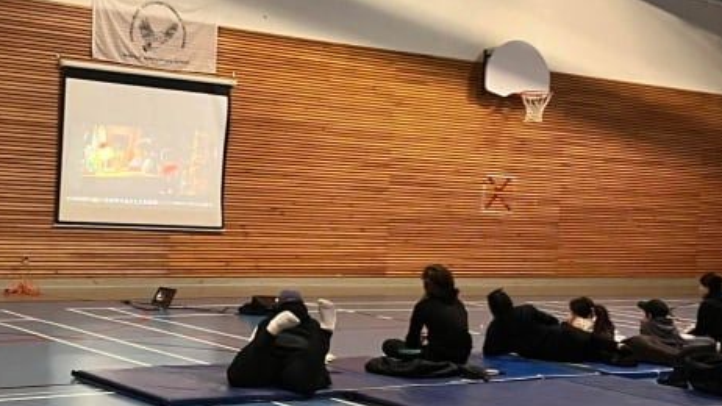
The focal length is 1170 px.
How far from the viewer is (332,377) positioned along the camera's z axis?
34.5 ft

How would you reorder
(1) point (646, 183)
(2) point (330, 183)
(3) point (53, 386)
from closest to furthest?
(3) point (53, 386) < (2) point (330, 183) < (1) point (646, 183)

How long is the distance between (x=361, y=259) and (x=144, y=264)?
4202 mm

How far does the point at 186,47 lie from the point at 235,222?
9.78 feet

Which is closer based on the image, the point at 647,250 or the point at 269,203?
the point at 269,203

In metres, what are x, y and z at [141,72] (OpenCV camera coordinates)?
(-3.39, -2.02, 18.25)

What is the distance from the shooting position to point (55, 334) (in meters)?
13.2

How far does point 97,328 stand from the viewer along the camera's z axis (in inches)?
550

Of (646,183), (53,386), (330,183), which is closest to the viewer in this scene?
(53,386)

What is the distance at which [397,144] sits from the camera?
21.3m

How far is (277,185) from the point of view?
19.9m

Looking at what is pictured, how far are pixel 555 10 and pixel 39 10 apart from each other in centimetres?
1037

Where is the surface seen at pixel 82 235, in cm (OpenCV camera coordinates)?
(-422, 49, 1786)

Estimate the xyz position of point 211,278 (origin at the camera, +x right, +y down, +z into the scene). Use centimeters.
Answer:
(-244, 124, 1921)

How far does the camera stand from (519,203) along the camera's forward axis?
23.0 meters

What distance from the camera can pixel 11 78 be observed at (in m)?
17.1

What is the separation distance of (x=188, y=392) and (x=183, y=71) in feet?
33.3

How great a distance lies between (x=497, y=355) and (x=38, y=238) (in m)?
7.93

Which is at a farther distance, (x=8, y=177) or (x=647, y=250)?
(x=647, y=250)

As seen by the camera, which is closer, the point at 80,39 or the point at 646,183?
the point at 80,39

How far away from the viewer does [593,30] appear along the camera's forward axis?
931 inches

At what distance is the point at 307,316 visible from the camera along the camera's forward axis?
32.1ft

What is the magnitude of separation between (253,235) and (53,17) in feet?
15.8
